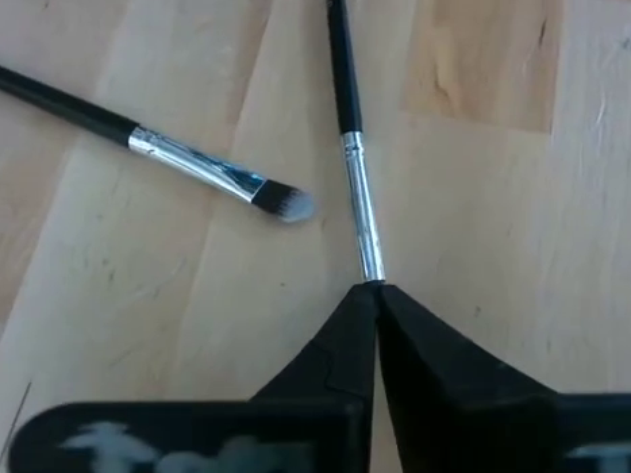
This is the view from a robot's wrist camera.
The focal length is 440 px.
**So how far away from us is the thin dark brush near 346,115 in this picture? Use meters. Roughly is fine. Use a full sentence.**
From the viewpoint of this photo, the thin dark brush near 346,115 is 0.12 m away.

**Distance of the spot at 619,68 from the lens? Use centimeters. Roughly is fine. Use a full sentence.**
From the viewpoint of this photo, the spot at 619,68 is 12 cm away.

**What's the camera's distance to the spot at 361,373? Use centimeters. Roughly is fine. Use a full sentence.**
Relative to the camera, the spot at 361,373 sits at a depth of 6 cm.

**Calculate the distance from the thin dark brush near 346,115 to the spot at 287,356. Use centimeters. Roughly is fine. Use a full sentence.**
Taking depth into account, the thin dark brush near 346,115 and the spot at 287,356 are 7 cm apart.

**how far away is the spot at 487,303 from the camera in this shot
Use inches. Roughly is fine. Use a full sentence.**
The spot at 487,303 has a depth from the camera of 4 in.

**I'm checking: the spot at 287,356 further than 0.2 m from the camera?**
no

